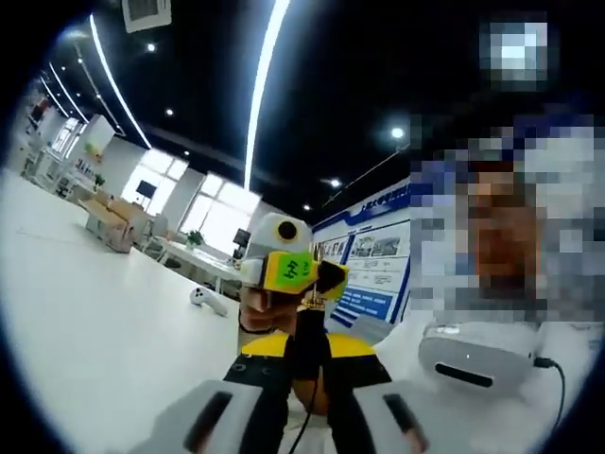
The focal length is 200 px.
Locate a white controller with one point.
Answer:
[204, 301]

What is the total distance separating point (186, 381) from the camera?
187 millimetres

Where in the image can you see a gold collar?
(313, 304)

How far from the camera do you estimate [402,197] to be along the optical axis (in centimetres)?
226.0

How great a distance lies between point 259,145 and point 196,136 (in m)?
1.639

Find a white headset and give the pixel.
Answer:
(473, 351)

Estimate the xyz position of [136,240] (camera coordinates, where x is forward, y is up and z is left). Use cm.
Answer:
(331.4, -4.2, 388.3)

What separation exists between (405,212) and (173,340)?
2458 mm

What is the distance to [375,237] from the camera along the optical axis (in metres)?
2.506

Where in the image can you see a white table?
(104, 322)

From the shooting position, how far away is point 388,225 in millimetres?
2375

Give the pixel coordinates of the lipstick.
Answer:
(307, 342)

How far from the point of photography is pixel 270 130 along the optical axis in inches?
112.30

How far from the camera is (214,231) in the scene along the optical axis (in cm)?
437.9

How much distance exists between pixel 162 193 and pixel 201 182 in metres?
1.108

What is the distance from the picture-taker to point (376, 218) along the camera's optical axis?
2.742 m

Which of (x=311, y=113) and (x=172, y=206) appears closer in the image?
(x=311, y=113)

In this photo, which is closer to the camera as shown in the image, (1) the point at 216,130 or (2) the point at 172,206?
(1) the point at 216,130

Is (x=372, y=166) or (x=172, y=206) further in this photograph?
(x=172, y=206)

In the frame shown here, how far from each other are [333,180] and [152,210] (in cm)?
427.3

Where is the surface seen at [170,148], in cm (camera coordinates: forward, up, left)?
(395.5, 236.4, 359.2)

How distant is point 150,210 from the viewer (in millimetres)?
3748
